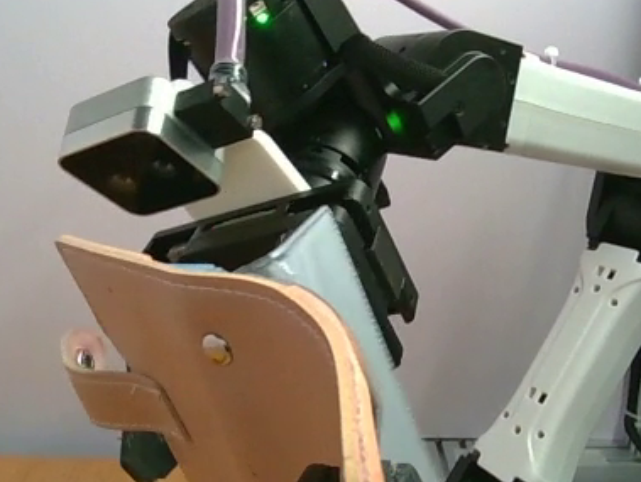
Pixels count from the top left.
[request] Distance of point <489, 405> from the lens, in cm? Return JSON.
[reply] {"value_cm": 80.3}
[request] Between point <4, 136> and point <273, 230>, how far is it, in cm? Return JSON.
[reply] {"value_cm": 60.3}
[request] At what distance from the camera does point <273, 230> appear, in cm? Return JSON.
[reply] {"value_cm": 23.3}
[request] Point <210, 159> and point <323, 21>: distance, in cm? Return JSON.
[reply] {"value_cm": 11.6}
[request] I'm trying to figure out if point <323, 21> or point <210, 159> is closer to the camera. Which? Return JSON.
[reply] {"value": "point <210, 159>"}
